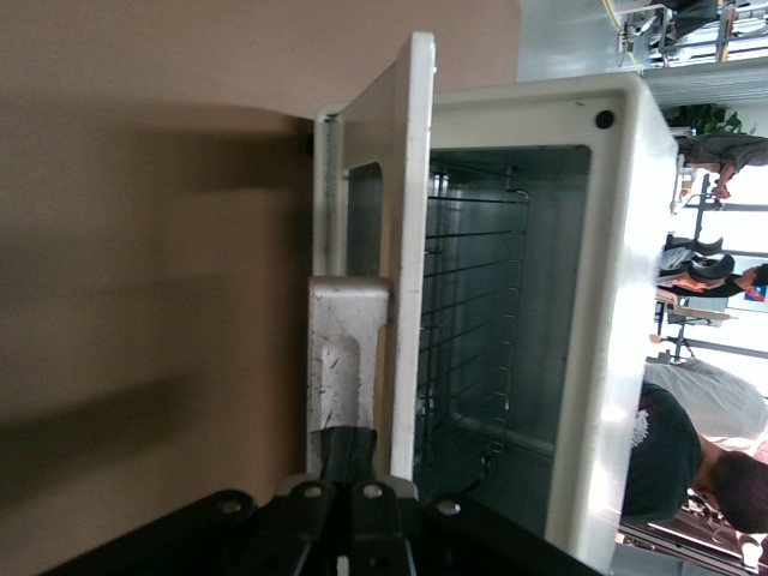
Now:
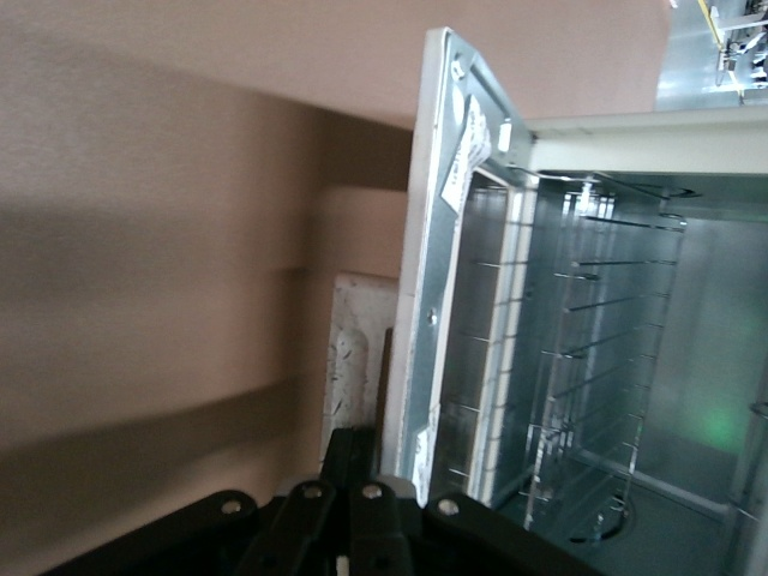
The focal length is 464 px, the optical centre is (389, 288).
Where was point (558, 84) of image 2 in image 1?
hidden
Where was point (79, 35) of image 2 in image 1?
out of view
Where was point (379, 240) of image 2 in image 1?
[181, 225]
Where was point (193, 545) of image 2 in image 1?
on the gripper
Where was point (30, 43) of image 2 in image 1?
out of view
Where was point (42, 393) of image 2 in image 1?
out of view
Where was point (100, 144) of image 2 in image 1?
out of view
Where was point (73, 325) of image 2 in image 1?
out of view
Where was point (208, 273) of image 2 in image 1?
out of view
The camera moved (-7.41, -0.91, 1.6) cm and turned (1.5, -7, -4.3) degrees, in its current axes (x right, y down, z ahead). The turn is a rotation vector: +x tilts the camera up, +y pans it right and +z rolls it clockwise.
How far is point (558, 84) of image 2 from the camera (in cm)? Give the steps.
Match in image 1: hidden, so can't triangulate
Depth by eye: about 37.4 cm
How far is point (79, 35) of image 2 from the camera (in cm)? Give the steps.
Match in image 1: out of view, so can't triangulate
Depth by eye: about 13.6 cm
